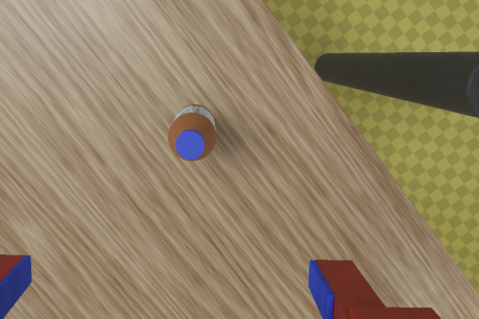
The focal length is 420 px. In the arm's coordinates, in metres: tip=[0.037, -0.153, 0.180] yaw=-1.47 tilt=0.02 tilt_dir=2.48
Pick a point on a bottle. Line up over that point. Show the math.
Bottle: at (192, 132)
Spot straight below the gripper: (195, 133)
Error right in the picture: about -0.003 m
Error up in the picture: about 0.000 m
Picture right, in the arm's axes = (cos(yaw), sin(yaw)) = (cos(-1.47), sin(-1.47)) = (0.101, -0.995)
Picture up, in the arm's axes = (-sin(yaw), cos(yaw)) = (0.995, 0.101)
Move = error right * picture right + error up * picture up = -0.003 * (0.101, -0.995) + 0.000 * (0.995, 0.101) = (0.000, 0.003) m
Target = tip + move = (0.037, -0.153) + (0.000, 0.003) = (0.037, -0.150) m
Distance to move = sqrt(0.000^2 + 0.003^2) = 0.003 m
Lined up to begin with (within 0.02 m)? 0.003 < 0.02, so yes
